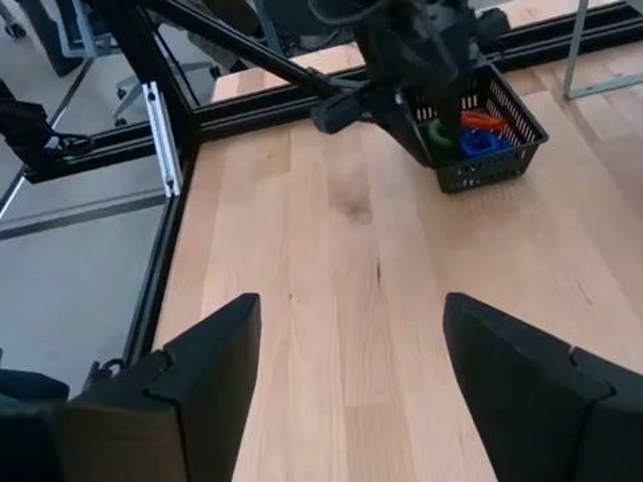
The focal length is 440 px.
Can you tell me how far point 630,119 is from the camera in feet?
1.542

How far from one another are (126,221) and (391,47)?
1.807m

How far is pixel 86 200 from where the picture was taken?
209.0cm

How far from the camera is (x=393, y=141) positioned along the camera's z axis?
54.2 cm

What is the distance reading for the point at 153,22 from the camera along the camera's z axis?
53.0cm

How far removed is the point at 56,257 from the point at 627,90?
2.046 metres

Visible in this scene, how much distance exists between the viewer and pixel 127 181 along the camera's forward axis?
6.893ft

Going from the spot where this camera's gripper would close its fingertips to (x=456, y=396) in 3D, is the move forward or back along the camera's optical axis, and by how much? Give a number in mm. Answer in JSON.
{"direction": "forward", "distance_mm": 223}

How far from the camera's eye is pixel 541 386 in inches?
2.73

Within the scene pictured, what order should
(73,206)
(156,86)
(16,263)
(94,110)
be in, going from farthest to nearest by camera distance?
1. (94,110)
2. (73,206)
3. (16,263)
4. (156,86)

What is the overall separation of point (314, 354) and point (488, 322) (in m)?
0.311

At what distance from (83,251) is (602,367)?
2076mm

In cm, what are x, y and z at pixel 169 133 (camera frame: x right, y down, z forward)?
(-20.6, -14.6, 58.4)

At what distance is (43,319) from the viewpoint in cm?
164.8

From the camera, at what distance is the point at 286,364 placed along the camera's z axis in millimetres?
384

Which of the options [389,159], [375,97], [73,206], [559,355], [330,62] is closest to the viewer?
[559,355]

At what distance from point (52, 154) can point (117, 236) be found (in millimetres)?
1281

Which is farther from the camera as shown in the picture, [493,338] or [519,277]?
[519,277]

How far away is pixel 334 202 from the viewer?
1.638 feet

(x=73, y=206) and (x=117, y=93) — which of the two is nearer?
(x=73, y=206)

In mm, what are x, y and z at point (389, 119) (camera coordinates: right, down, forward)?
(58, -104, 372)

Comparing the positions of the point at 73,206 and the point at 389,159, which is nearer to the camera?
the point at 389,159

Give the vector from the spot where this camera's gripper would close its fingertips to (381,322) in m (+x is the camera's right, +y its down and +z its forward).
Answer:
(0.043, 0.054, 0.279)

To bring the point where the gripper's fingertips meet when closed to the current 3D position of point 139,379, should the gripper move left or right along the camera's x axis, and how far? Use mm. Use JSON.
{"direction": "left", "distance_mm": 36}

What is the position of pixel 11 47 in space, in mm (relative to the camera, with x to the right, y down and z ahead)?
(-2760, -1722, 3799)

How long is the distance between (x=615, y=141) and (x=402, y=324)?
306 mm

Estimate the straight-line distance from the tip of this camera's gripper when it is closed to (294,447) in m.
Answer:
0.270
